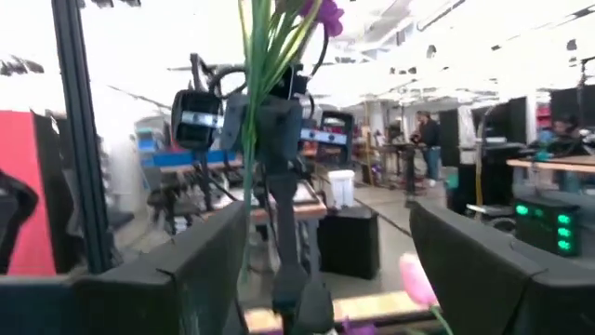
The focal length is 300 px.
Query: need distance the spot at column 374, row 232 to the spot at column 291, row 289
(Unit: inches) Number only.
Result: 82.1
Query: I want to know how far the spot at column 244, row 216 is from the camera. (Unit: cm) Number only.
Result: 10.6
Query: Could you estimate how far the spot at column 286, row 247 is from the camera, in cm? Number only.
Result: 61.8
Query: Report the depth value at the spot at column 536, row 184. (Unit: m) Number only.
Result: 3.160
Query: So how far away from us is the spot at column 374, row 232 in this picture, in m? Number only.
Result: 2.531
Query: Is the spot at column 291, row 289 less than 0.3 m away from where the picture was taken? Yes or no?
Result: no
